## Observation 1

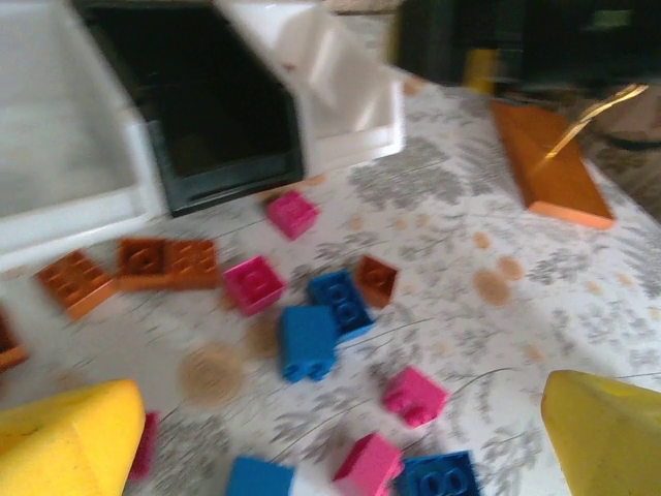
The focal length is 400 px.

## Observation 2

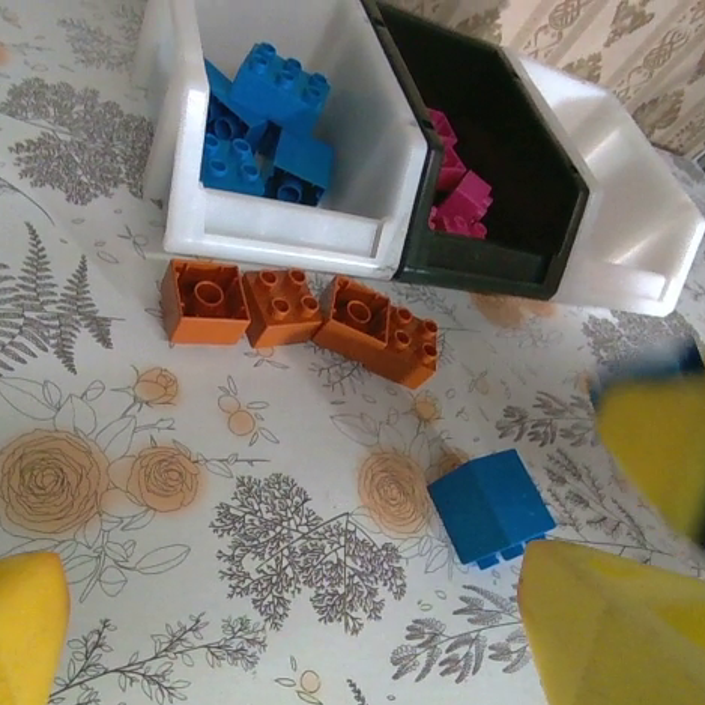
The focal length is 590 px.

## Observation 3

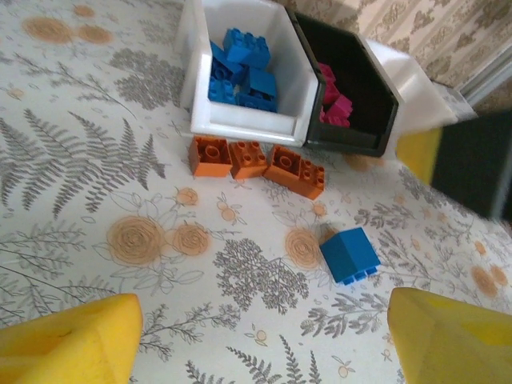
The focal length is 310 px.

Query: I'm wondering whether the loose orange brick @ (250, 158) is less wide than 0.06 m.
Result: Yes.
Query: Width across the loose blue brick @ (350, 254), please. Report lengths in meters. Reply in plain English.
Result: In reality, the loose blue brick @ (350, 254) is 0.044 m wide.
